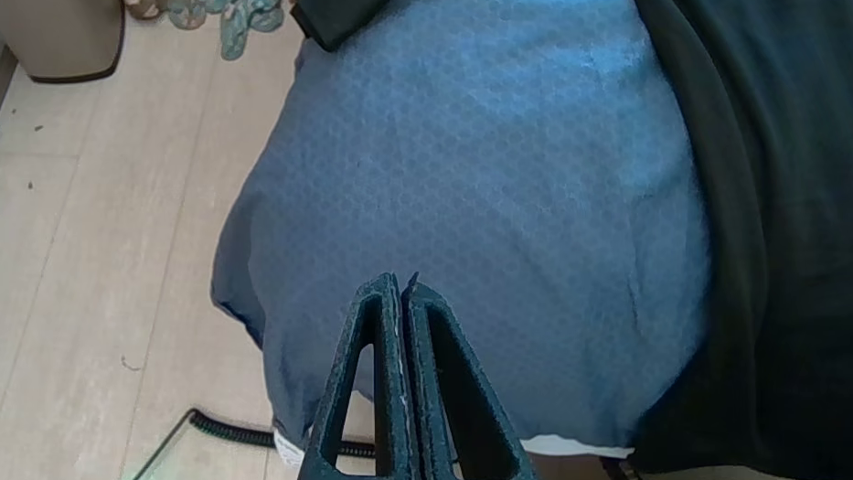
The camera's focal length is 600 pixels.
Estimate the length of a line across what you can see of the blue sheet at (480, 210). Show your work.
Physical size ≈ 26.9 cm
Edges: (233, 207), (704, 214)
Size in the image = √((704 - 233)² + (214 - 207)²) = 471 px
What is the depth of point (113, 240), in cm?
105.9
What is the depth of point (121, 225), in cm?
106.8
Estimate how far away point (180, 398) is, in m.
0.943
